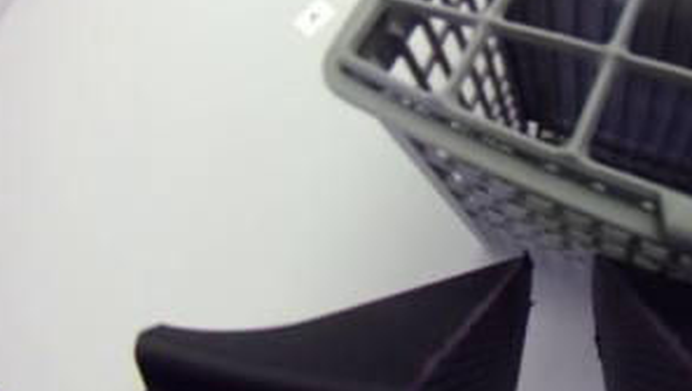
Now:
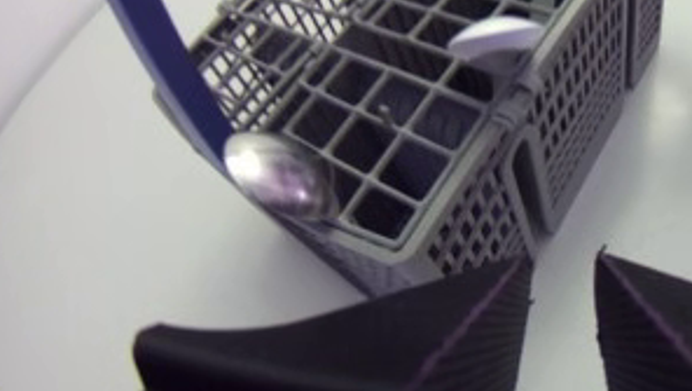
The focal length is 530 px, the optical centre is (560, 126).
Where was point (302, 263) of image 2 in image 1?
[459, 223]
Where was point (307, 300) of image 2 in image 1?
hidden
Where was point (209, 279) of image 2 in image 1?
[296, 236]
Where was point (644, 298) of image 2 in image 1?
on the gripper
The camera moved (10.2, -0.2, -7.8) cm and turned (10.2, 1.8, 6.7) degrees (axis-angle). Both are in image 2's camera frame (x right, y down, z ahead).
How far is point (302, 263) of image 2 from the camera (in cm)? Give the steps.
In image 1: (459, 223)
Lens distortion: too large to triangulate
Estimated depth ≈ 25.5 cm
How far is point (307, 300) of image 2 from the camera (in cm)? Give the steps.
In image 1: hidden, so can't triangulate
Estimated depth ≈ 24.2 cm
